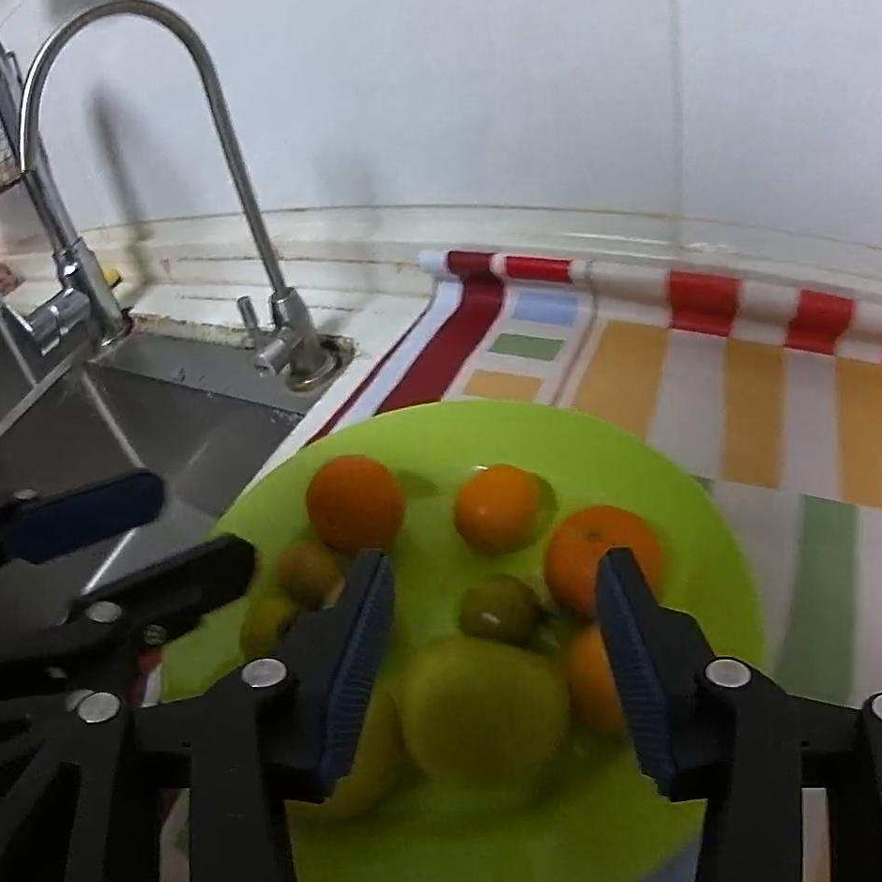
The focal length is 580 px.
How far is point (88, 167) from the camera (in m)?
0.462
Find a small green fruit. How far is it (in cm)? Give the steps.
Location: (497, 608)
Opposite edges: (461, 600), (540, 617)
Size in the image = √((540 - 461)² + (617 - 600)²) = 81 px
True size ≈ 2.7 cm
Depth = focal length × true size / size in the image = 580 × 2.7 / 81 = 19.3 cm
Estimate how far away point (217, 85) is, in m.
0.241
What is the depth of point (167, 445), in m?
0.344
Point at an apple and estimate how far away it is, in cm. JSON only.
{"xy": [486, 709], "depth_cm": 13.6}
